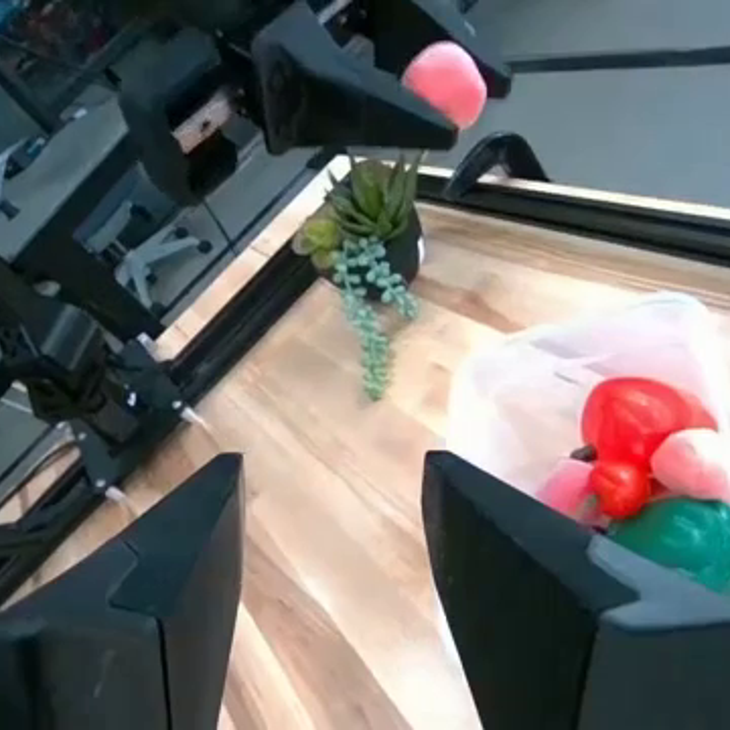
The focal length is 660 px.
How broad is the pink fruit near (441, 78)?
23 millimeters

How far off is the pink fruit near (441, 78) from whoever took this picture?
250 millimeters

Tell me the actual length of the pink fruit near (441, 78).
33 millimeters

